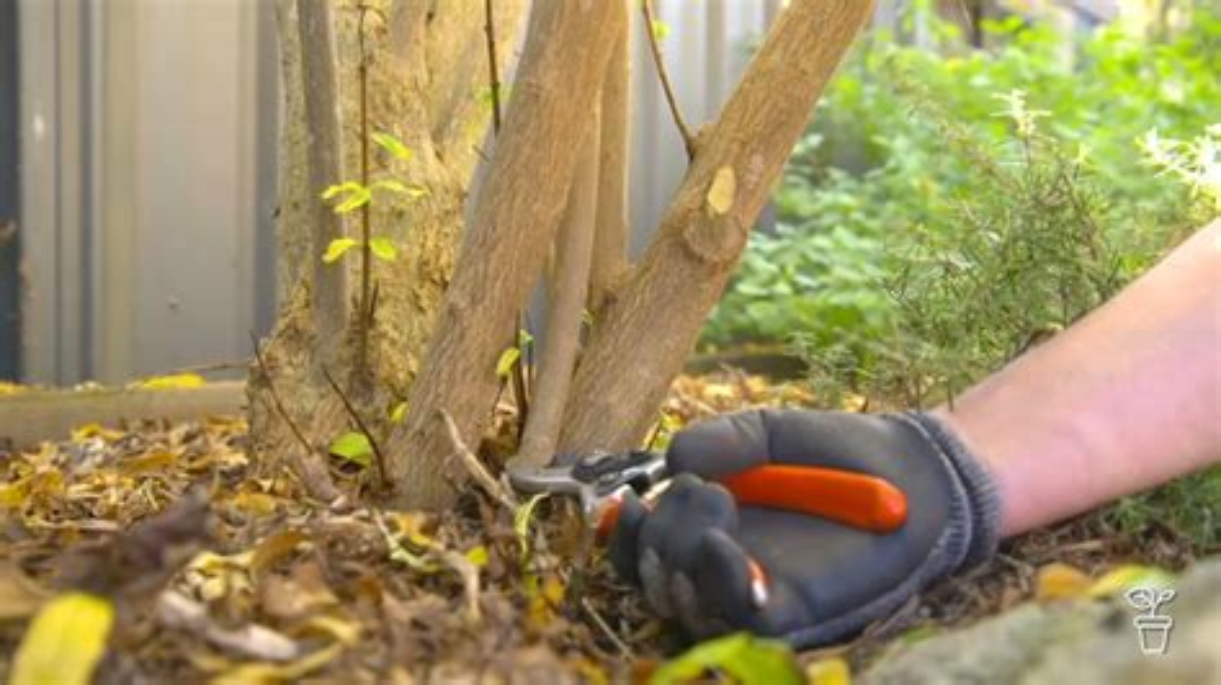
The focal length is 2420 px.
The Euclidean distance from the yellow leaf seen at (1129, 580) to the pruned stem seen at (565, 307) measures 0.47 m.
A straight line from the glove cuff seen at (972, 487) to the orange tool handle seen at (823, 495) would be 0.08 m long.
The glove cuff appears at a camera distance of 1.19 m.
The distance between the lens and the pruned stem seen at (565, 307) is 1.44 m.
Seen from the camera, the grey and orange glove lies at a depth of 1.18 m.
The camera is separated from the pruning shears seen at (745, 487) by 1.20 m.
